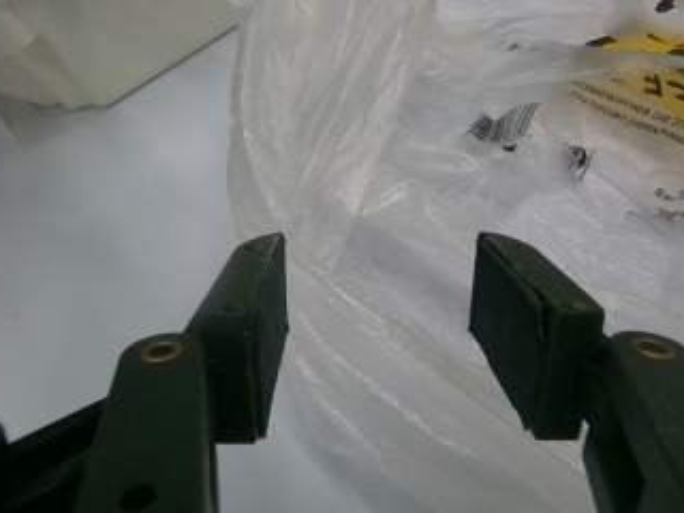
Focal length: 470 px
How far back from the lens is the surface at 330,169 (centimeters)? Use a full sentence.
Looking through the camera, the surface at 330,169 is about 17.9cm away.

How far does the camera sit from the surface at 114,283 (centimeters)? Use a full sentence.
The distance between the lens and the surface at 114,283 is 21.7cm.

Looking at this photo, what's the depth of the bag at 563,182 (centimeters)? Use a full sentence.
In camera coordinates, the bag at 563,182 has a depth of 20.5cm.

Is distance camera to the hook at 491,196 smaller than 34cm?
No hook in view, so I can't say.

